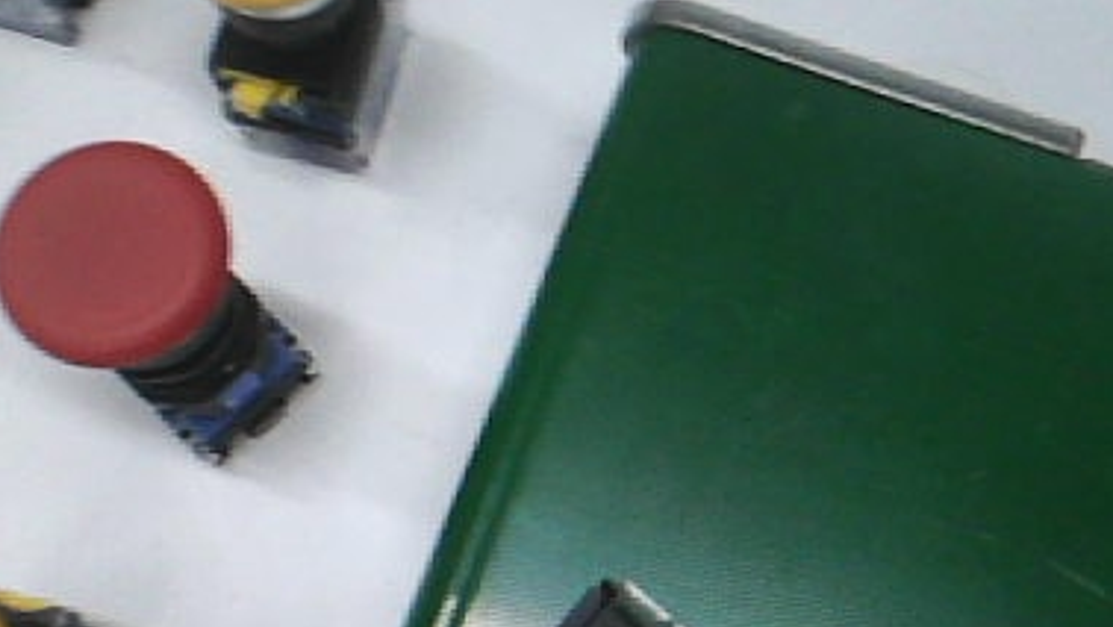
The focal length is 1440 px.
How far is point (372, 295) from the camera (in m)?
0.311
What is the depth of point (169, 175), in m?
0.236
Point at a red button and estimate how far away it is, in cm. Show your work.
Pixel: (116, 236)
Edges: (111, 142), (111, 366)
Size in pixels = 366 - 142 = 224 px
True size ≈ 3.7 cm
Depth = focal length · true size / size in pixels = 1440 · 3.7 / 224 = 23.8 cm
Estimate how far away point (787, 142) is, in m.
0.245
